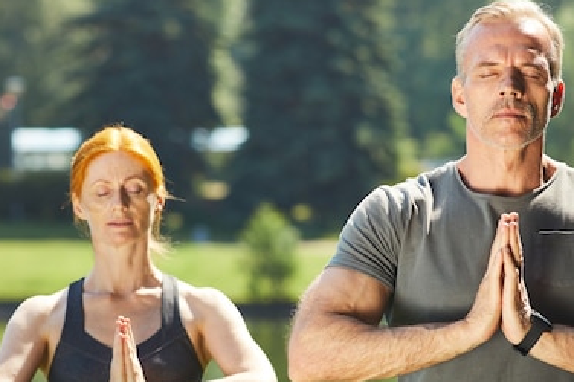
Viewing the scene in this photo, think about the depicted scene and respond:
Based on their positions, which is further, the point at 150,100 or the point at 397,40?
the point at 397,40

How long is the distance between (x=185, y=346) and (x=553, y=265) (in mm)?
1061

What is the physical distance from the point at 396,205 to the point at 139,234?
98 centimetres

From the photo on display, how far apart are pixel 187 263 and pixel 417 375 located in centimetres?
4376

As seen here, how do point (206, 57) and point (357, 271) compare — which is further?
point (206, 57)

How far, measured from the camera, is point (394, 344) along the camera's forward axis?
4.01 m

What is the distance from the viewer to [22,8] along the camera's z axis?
7934cm

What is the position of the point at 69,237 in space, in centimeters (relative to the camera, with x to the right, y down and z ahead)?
(-552, 118, 5387)

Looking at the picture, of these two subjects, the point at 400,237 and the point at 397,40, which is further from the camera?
the point at 397,40

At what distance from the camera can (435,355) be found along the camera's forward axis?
13.1 ft

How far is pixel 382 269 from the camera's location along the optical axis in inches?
163

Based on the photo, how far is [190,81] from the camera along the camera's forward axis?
60261mm

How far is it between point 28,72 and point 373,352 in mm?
73451

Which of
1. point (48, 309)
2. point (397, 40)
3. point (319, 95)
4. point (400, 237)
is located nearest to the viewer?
point (400, 237)

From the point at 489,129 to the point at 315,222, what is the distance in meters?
54.4

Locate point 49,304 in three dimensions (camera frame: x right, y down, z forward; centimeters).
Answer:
(-54, 26, 485)

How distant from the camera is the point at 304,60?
5899 centimetres

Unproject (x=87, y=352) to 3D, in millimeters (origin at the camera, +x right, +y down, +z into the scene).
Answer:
(-450, 364, 4799)

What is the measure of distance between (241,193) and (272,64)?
371 centimetres

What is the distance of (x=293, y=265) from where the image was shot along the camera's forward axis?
44.8m

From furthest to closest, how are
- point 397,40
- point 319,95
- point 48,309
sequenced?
point 397,40 → point 319,95 → point 48,309

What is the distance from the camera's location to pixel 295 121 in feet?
193

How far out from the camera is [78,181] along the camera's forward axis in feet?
16.2
